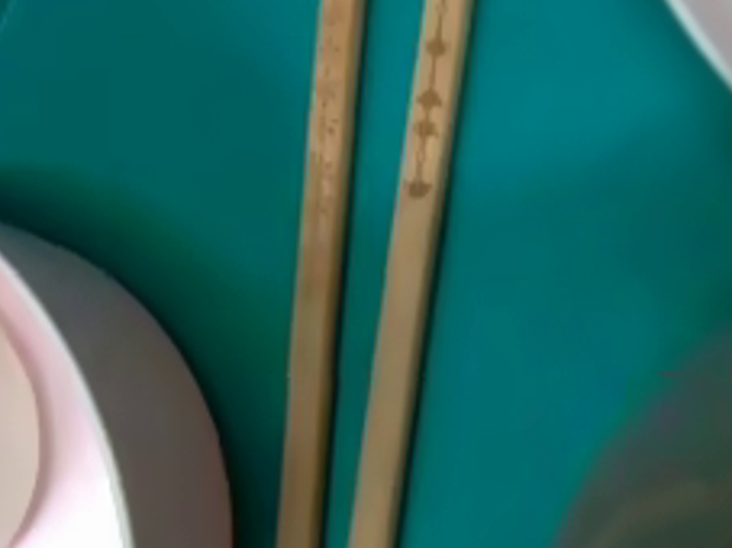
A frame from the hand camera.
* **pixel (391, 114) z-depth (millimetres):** 171
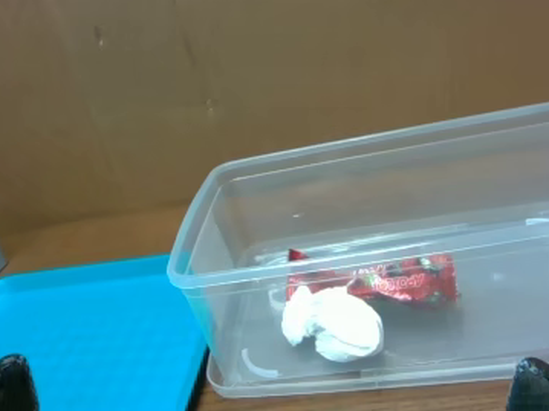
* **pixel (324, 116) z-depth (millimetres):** 593
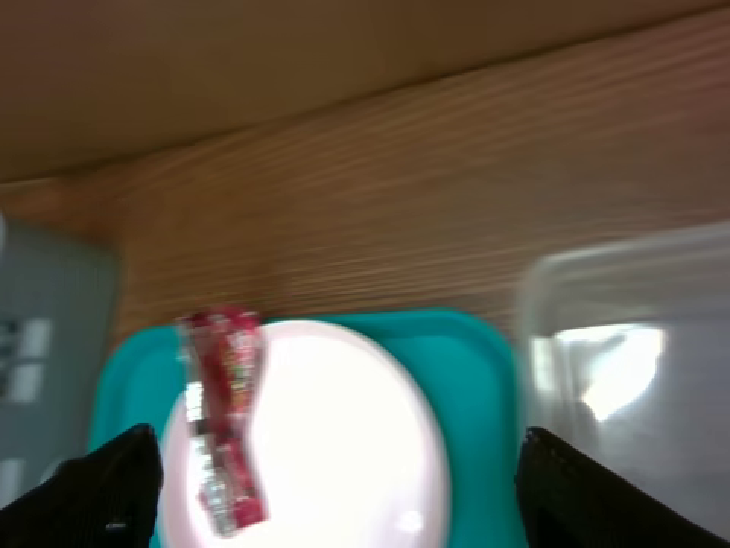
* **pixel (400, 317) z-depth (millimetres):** 299
